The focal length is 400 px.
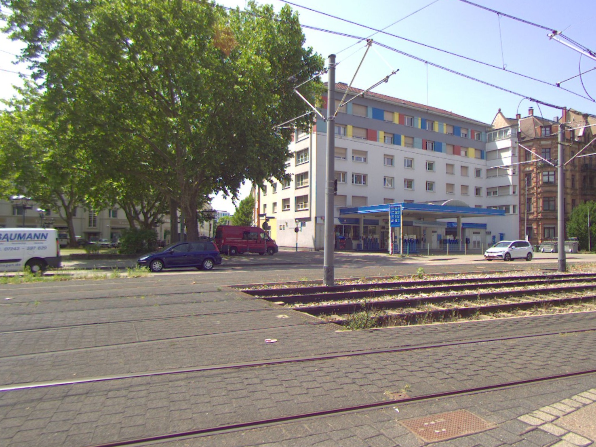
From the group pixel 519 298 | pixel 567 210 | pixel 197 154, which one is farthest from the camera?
pixel 567 210

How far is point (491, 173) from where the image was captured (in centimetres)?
6083

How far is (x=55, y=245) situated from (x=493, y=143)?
60669 millimetres

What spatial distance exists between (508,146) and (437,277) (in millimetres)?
53260

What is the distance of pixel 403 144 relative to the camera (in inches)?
2113

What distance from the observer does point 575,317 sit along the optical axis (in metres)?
6.86

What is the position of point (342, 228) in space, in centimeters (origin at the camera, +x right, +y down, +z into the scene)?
(547, 58, 4868)

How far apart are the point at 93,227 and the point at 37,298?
2835 inches

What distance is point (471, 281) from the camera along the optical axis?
1435 centimetres

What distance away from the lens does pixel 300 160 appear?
49.5 meters

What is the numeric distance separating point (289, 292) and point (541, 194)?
56.3 meters

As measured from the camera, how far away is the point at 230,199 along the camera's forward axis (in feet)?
112

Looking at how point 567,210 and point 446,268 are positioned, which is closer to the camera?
point 446,268

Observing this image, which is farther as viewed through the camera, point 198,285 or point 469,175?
point 469,175

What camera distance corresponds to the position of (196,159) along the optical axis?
2563 cm

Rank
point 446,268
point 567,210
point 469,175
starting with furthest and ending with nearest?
point 469,175
point 567,210
point 446,268

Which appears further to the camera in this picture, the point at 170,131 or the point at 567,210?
the point at 567,210

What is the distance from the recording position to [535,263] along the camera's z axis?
2279cm

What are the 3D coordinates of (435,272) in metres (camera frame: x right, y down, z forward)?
(5.91, 2.02, 16.84)

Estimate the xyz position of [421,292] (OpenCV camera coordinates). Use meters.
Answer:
(3.52, 1.90, 11.22)

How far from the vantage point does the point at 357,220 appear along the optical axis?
163 ft

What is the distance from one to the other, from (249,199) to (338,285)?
57948 mm

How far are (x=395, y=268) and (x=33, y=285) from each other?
1322cm
